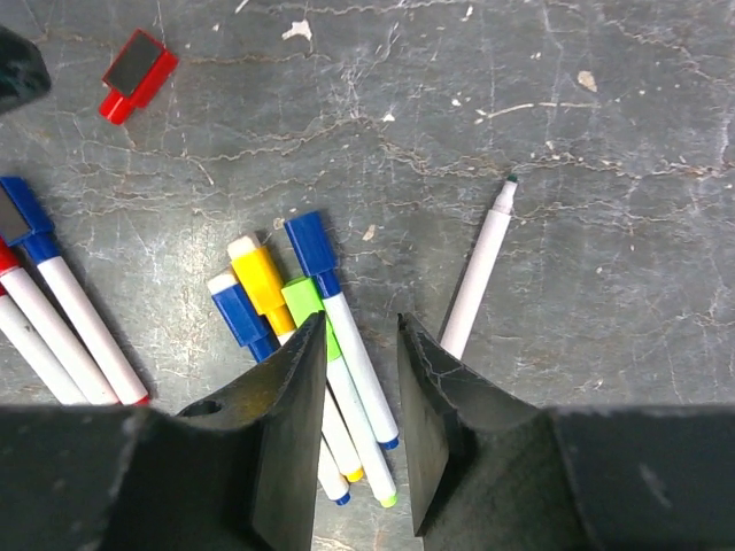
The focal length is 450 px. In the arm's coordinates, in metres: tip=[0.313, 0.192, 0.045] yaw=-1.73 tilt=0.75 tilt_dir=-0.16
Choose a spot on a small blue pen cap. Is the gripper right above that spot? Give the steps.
Small blue pen cap: at (248, 327)
Spot straight below the gripper: (362, 305)
Offset right in the picture ≈ -0.045 m
Offset up in the picture ≈ -0.006 m
Picture right, in the arm's axes = (cos(yaw), sin(yaw)) = (cos(-1.73), sin(-1.73)) = (-0.159, -0.987)
Picture up, in the arm's axes = (-sin(yaw), cos(yaw)) = (0.987, -0.159)
Move = offset right × picture right + offset up × picture up = -0.045 × (-0.159, -0.987) + (-0.006) × (0.987, -0.159) = (0.001, 0.045) m
Target = tip + move = (0.313, 0.192) + (0.001, 0.045) = (0.314, 0.237) m
Length of the move = √(0.001² + 0.045²) = 0.045 m
Lined up (within 0.02 m)? 0.045 ≥ 0.02, so no
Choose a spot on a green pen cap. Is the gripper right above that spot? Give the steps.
Green pen cap: at (300, 293)
Spot straight below the gripper: (362, 305)
Offset right in the picture ≈ -0.023 m
Offset up in the picture ≈ 0.007 m
Picture right, in the arm's axes = (cos(yaw), sin(yaw)) = (cos(-1.73), sin(-1.73)) = (-0.159, -0.987)
Picture up, in the arm's axes = (-sin(yaw), cos(yaw)) = (0.987, -0.159)
Move = offset right × picture right + offset up × picture up = -0.023 × (-0.159, -0.987) + 0.007 × (0.987, -0.159) = (0.011, 0.022) m
Target = tip + move = (0.313, 0.192) + (0.011, 0.022) = (0.324, 0.214) m
Length of the move = √(0.011² + 0.022²) = 0.025 m
Lined up (within 0.02 m)? 0.025 ≥ 0.02, so no
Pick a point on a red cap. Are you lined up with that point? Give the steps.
Red cap: at (8, 263)
Spot straight below the gripper: (362, 305)
Offset right in the picture ≈ -0.138 m
Offset up in the picture ≈ 0.019 m
Picture right, in the arm's axes = (cos(yaw), sin(yaw)) = (cos(-1.73), sin(-1.73)) = (-0.159, -0.987)
Picture up, in the arm's axes = (-sin(yaw), cos(yaw)) = (0.987, -0.159)
Move = offset right × picture right + offset up × picture up = -0.138 × (-0.159, -0.987) + 0.019 × (0.987, -0.159) = (0.041, 0.133) m
Target = tip + move = (0.313, 0.192) + (0.041, 0.133) = (0.354, 0.325) m
Length of the move = √(0.041² + 0.133²) = 0.139 m
Lined up (within 0.02 m)? 0.139 ≥ 0.02, so no
